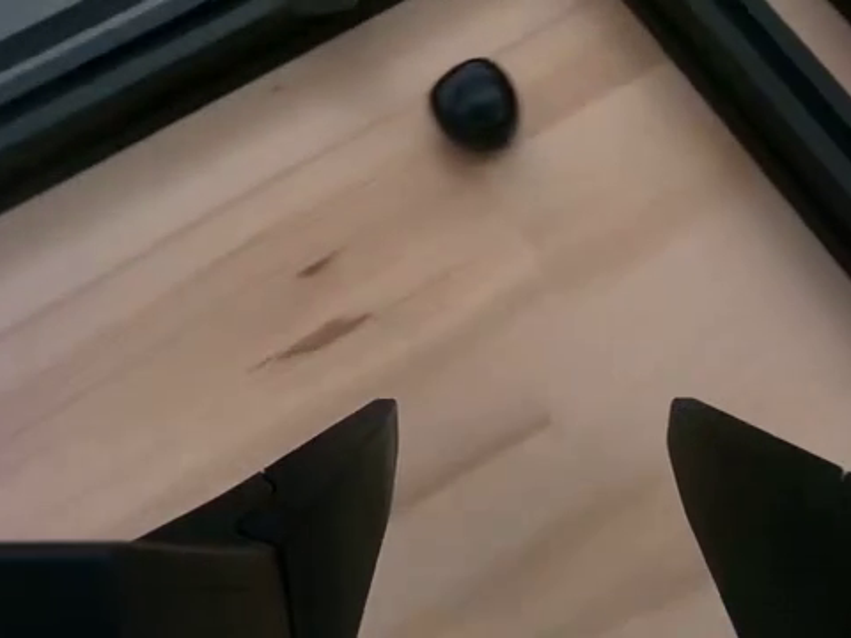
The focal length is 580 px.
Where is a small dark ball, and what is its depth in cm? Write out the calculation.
Location: (472, 100)
Edges: (450, 69), (505, 145)
Apparent size = √((505 - 450)² + (145 - 69)²) = 94 px
Real size ≈ 2.6 cm
Depth = focal length × real size / apparent size = 580 × 2.6 / 94 = 16.0 cm
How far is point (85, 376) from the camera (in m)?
0.163
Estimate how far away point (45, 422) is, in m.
0.160
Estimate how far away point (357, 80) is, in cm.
18.4
